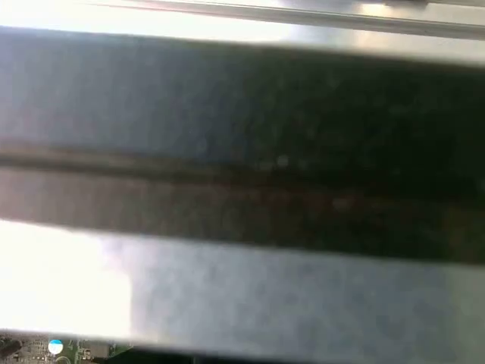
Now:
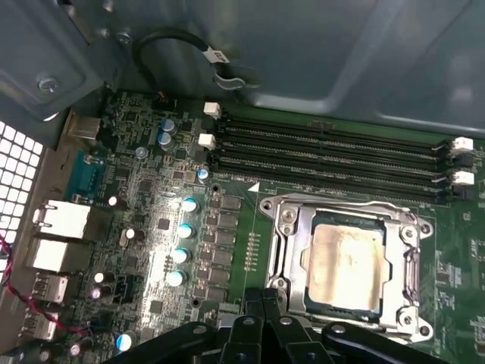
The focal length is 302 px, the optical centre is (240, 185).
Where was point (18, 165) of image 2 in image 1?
out of view
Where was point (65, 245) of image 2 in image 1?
out of view
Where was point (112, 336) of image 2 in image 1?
out of view
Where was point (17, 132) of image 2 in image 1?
out of view
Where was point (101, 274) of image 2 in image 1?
out of view
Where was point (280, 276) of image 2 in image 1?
out of view
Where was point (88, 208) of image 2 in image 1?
out of view
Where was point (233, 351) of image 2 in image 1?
out of view
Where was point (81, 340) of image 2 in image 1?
out of view
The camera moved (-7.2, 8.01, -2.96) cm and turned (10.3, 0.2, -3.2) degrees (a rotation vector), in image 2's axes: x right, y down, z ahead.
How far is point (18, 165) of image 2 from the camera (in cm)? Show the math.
In image 1: out of view, so can't triangulate
Depth ~ 13.5 cm
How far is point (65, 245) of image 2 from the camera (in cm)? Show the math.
In image 1: out of view, so can't triangulate
Depth ~ 14.7 cm
